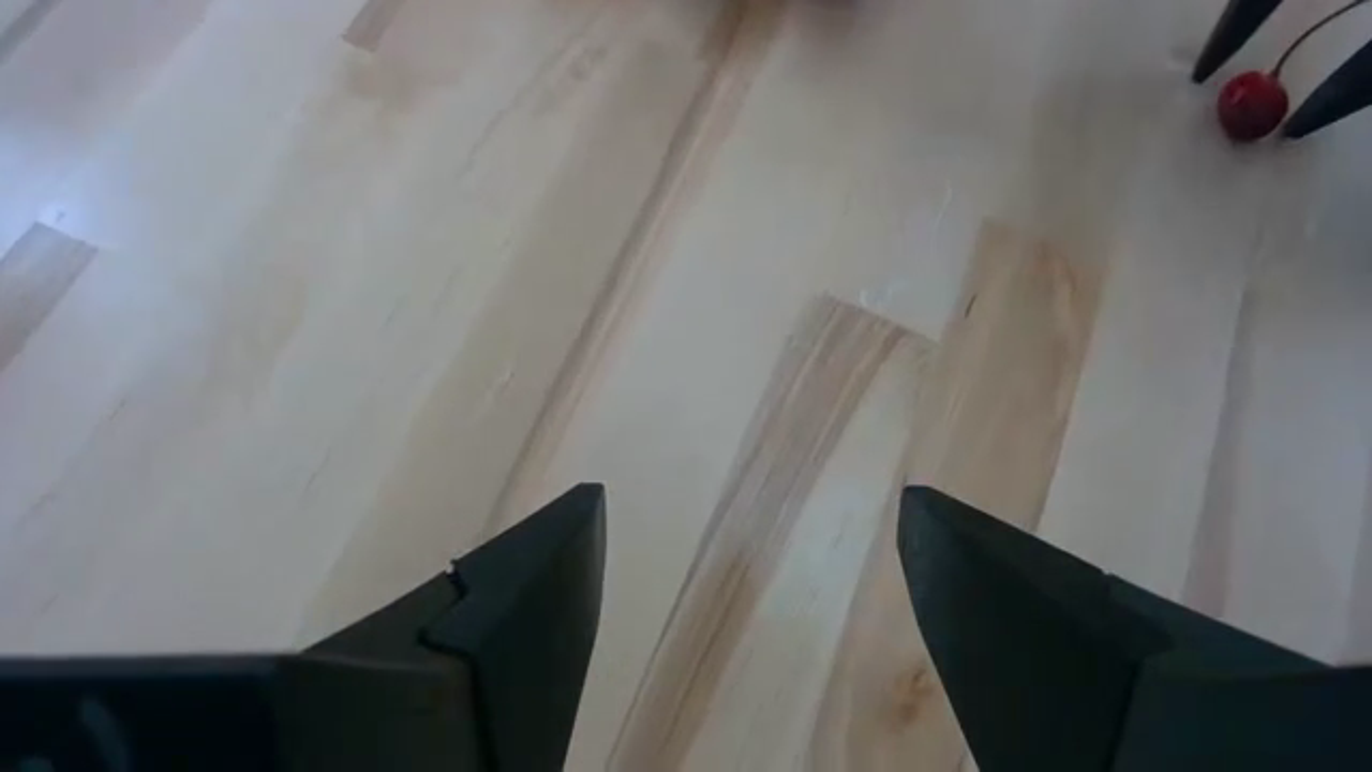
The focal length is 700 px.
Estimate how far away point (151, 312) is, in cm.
19.8
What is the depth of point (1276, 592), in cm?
19.7
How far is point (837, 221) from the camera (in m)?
0.221
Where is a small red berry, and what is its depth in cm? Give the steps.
Location: (1255, 104)
Edge pixels: (1237, 76), (1266, 133)
Apparent size = √((1266 - 1237)² + (133 - 76)²) = 64 px
True size ≈ 2.2 cm
Depth = focal length × true size / apparent size = 700 × 2.2 / 64 = 24.1 cm
